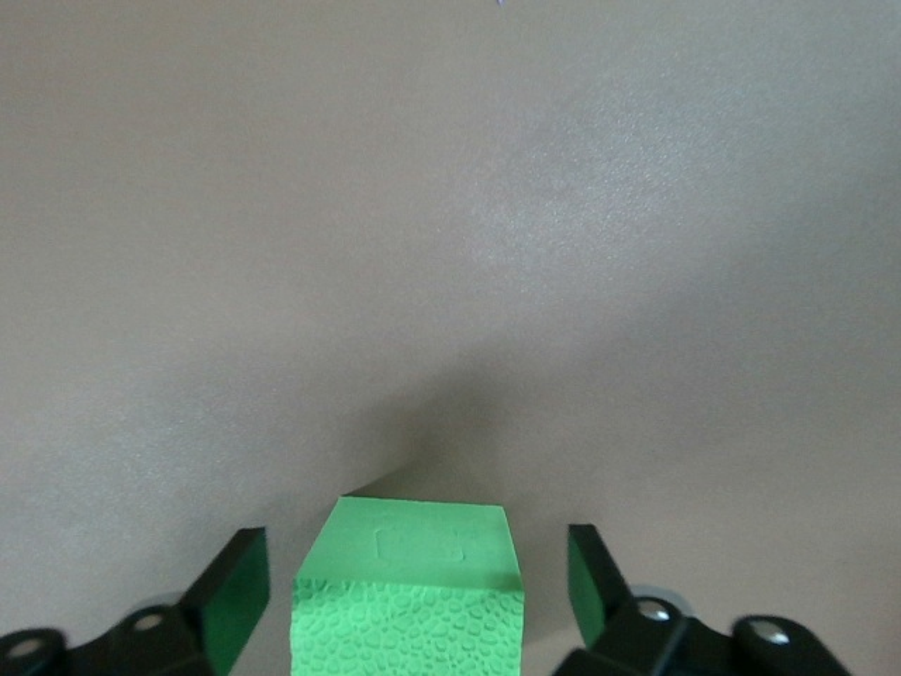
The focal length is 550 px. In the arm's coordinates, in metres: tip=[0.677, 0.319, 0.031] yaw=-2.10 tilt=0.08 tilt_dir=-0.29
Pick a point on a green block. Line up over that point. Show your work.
Green block: pixel (408, 587)
Spot straight below the gripper: (417, 538)
Error right in the picture: about 0.000 m
Error up in the picture: about -0.002 m
Picture right, in the arm's axes = (cos(yaw), sin(yaw)) = (cos(-2.10), sin(-2.10)) = (-0.505, -0.863)
Picture up, in the arm's axes = (-sin(yaw), cos(yaw)) = (0.863, -0.505)
Move = error right * picture right + error up * picture up = 0.000 * (-0.505, -0.863) + (-0.002) * (0.863, -0.505) = (-0.002, 0.001) m
Target = tip + move = (0.677, 0.319) + (-0.002, 0.001) = (0.675, 0.320) m
Length of the move = sqrt((-0.002)^2 + 0.001^2) = 0.002 m
Lined up before the move (within 0.02 m)? 0.002 < 0.02, so yes
